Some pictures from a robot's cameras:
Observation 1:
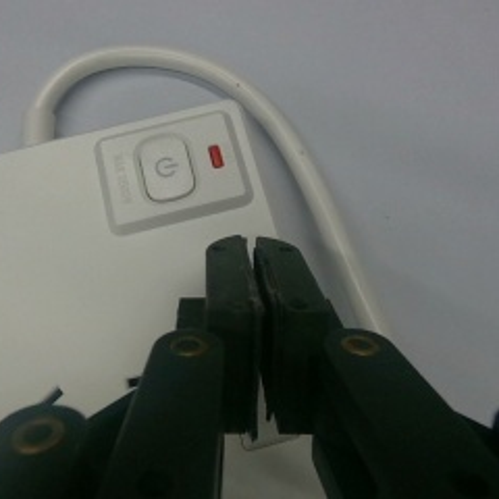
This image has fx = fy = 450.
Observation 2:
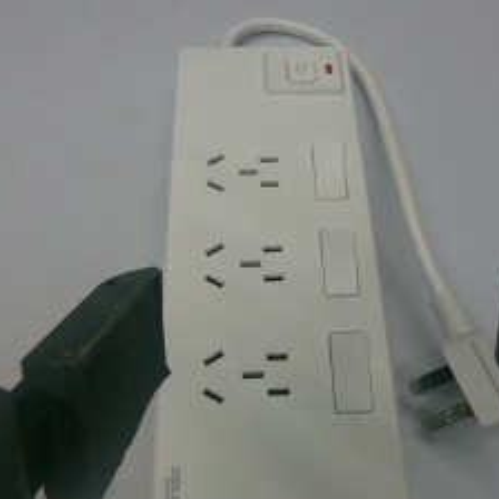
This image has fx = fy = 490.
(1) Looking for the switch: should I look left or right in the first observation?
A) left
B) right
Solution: A)
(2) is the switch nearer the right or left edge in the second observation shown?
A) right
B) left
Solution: A)
